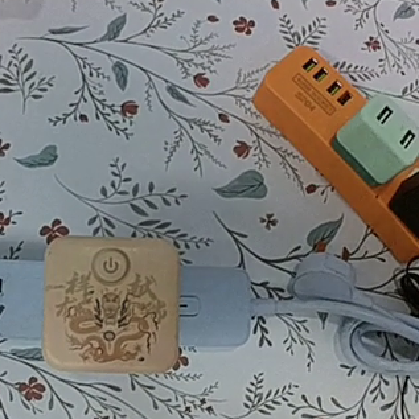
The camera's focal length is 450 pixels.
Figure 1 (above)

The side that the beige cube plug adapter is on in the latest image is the left.
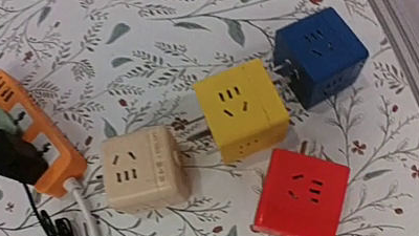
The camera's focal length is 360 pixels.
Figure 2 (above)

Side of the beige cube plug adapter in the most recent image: left.
